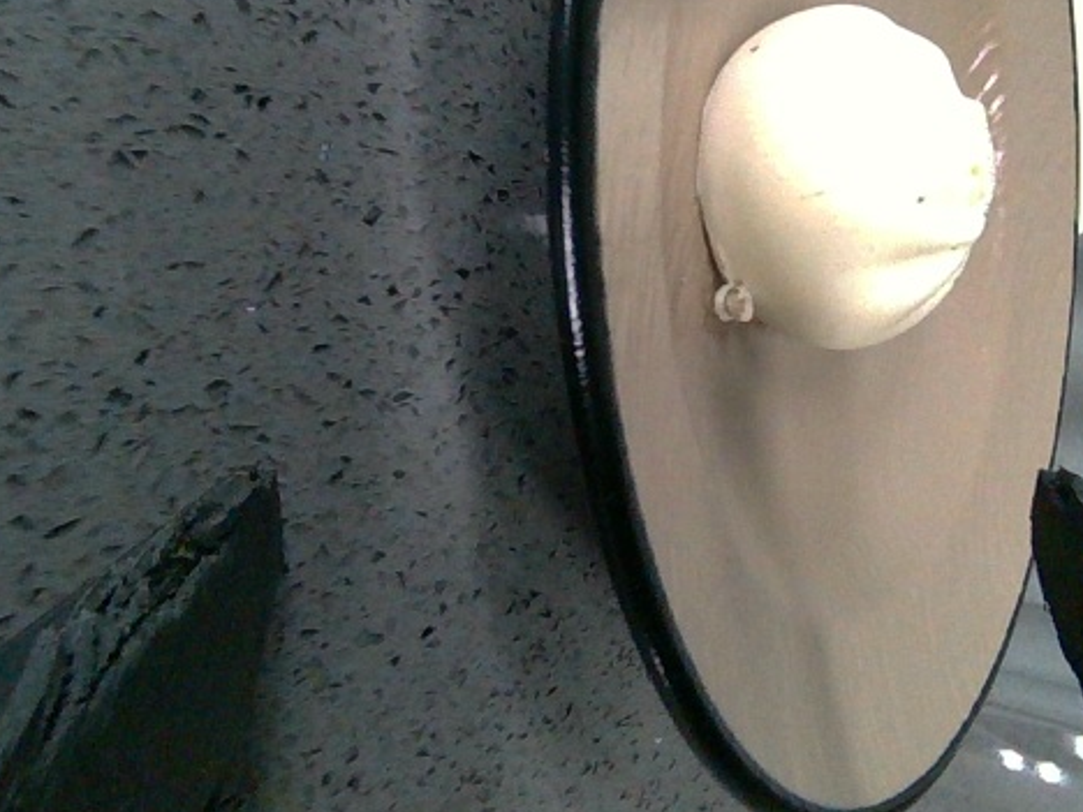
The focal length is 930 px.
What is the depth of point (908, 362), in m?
0.227
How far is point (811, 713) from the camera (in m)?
0.141
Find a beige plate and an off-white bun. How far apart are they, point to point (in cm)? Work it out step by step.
Beige plate: pixel (827, 528), depth: about 18.4 cm
Off-white bun: pixel (848, 153), depth: about 13.7 cm
Difference across the image: about 6.9 cm
Depth difference = 18.4 - 13.7 = 4.7 cm
Total distance = sqrt(difference across the image^2 + depth difference^2) = sqrt(6.9^2 + 4.7^2) = 8.3 cm
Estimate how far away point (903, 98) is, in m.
0.139
